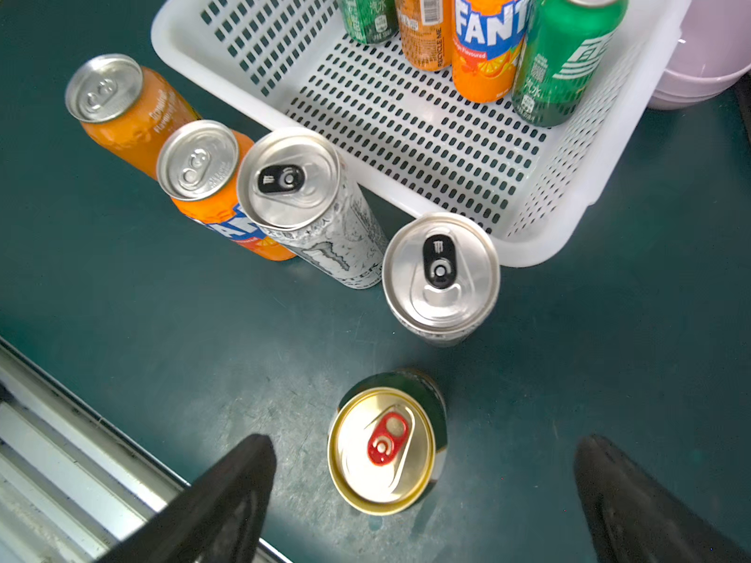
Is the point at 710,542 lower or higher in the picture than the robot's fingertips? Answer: The point at 710,542 is lower in the picture.
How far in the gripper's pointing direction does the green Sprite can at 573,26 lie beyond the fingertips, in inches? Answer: Around 8in forward.
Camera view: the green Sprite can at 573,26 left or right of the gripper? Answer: Right, judging by the image.
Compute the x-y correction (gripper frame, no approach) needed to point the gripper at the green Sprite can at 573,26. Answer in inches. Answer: Move the gripper 4in right and 5in up.
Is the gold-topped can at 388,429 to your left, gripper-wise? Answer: Yes
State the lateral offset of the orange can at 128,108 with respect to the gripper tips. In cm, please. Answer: From here, 20cm left.
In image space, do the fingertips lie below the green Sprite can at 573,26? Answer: Yes.
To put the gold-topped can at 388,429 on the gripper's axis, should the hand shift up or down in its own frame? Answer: It's down.
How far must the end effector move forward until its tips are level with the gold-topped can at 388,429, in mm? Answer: Around 48mm forward.
